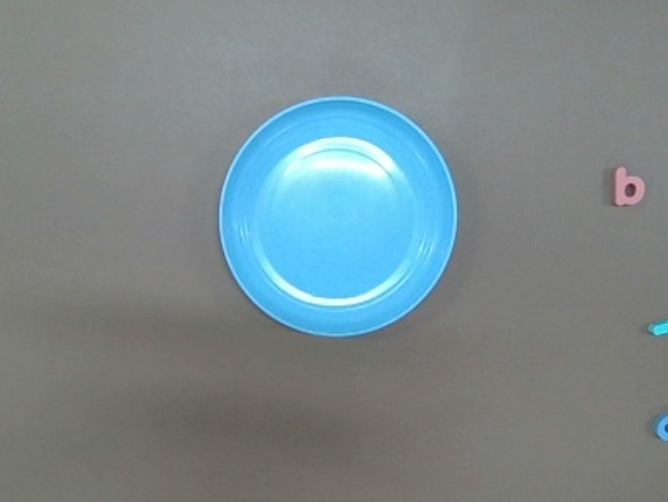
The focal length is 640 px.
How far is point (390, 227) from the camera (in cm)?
54.9
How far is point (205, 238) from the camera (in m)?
0.553
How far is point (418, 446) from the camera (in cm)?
59.0
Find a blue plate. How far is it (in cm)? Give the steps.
Location: (338, 203)
Opposite edges: (338, 98), (338, 336)
Span in pixels = 336 − 98 = 238 px
Physical span ≈ 19.7 cm
Distance from the camera = focal length × physical span ÷ span in pixels = 640 × 19.7 ÷ 238 = 53.0 cm
